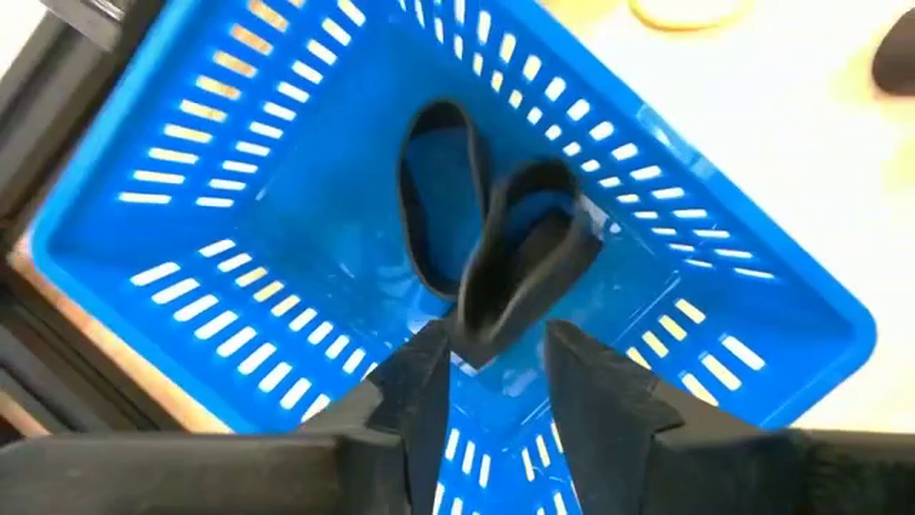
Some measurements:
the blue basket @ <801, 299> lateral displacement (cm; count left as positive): -6.1
